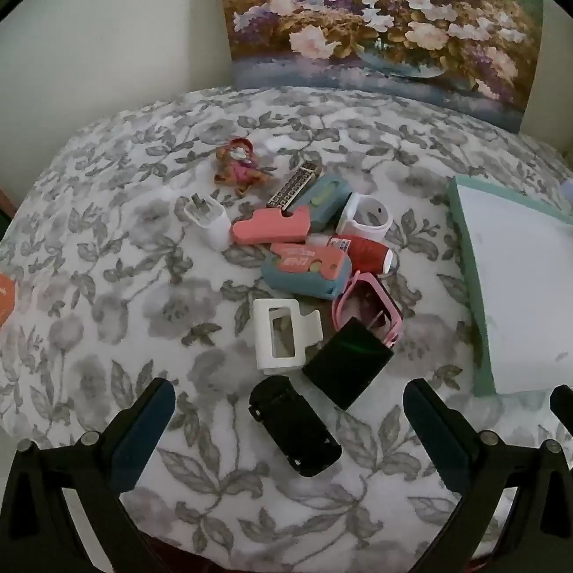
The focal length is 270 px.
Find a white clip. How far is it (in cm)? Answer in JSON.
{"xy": [306, 327], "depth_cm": 20.5}
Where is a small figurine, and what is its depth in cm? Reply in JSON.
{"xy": [238, 160], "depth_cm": 25.9}
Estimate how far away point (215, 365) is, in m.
0.206
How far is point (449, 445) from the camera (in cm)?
6.4
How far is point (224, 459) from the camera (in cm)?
17.6
